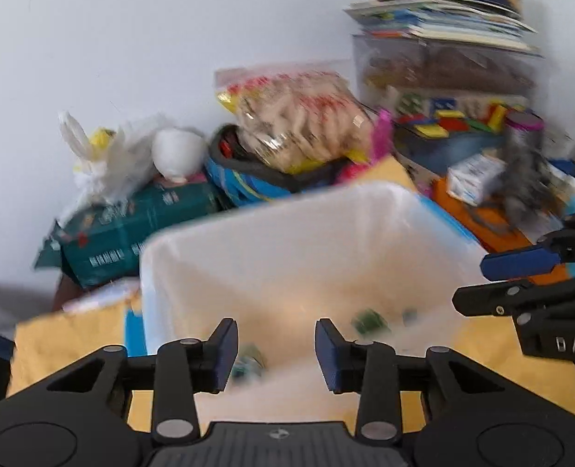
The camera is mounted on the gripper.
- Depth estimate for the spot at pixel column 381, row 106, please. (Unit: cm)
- ~61.0 cm
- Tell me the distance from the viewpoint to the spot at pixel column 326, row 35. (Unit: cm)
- ~60.9 cm
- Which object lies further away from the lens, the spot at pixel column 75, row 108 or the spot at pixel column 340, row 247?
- the spot at pixel column 75, row 108
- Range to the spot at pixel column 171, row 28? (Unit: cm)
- ~51.3 cm
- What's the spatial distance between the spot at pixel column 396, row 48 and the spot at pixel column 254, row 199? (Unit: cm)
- ~33.7 cm
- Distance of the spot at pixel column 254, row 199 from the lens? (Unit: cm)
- ~53.3 cm
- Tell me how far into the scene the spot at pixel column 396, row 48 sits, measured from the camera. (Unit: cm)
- ~47.7 cm
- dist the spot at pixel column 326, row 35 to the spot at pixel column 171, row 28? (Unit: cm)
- ~30.0 cm
